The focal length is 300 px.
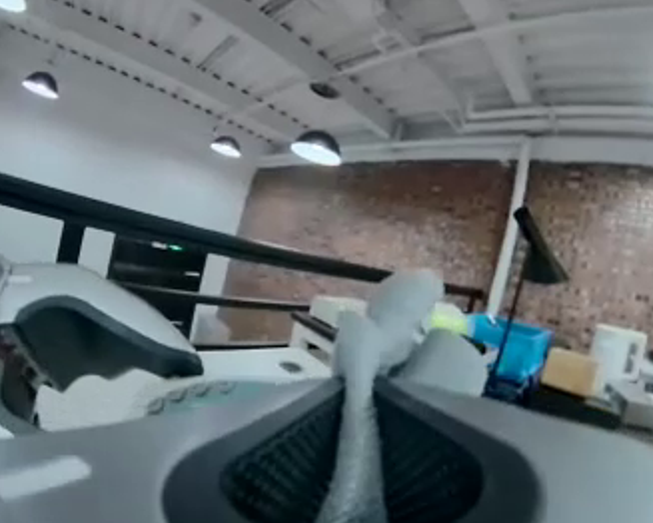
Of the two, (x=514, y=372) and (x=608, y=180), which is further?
(x=608, y=180)

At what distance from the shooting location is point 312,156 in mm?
3140

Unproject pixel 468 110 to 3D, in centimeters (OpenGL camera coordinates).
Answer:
(141.0, 150.8, -258.6)

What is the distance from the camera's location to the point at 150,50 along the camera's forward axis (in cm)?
332.8

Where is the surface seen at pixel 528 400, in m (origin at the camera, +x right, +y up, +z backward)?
(0.448, -0.327, -0.570)

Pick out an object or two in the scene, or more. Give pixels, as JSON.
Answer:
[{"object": "cloth", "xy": [404, 310]}]

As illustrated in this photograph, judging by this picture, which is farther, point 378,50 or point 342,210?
point 342,210

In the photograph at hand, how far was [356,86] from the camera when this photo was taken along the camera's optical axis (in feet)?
10.53

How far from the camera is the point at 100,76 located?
387.1 cm

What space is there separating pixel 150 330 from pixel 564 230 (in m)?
3.10

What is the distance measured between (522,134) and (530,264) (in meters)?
2.65

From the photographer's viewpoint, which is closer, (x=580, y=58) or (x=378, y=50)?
(x=580, y=58)

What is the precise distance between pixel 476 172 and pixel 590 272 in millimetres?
1587

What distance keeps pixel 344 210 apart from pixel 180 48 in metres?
3.26

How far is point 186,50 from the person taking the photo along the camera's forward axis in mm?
3351

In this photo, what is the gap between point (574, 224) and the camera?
218.5 centimetres

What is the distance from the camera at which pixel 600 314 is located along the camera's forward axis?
1929 mm

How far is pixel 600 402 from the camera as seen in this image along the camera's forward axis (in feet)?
1.57
